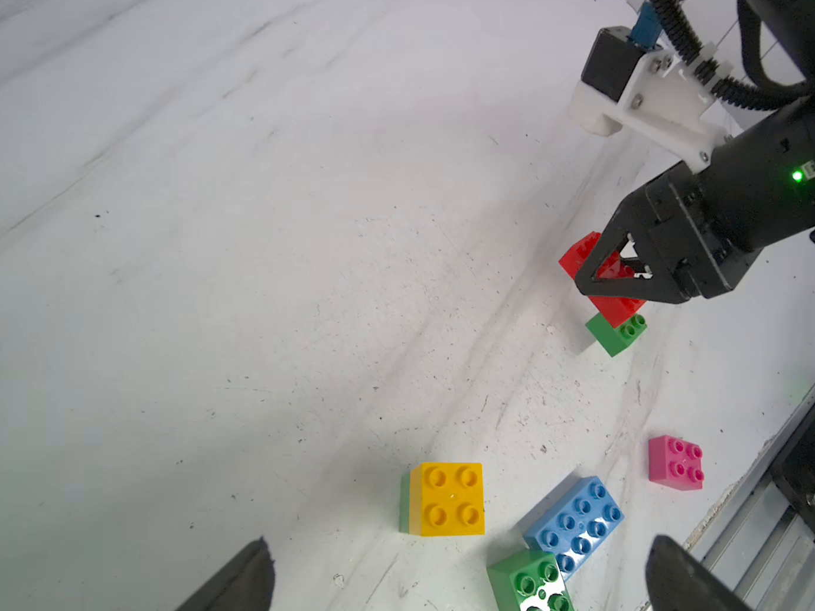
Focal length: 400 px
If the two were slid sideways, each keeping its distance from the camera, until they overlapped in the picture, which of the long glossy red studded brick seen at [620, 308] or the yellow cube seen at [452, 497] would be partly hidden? The long glossy red studded brick
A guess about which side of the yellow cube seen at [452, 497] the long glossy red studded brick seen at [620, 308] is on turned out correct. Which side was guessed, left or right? Right
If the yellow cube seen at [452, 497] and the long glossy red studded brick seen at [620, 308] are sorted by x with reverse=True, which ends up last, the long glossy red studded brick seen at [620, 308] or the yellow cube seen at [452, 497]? The yellow cube
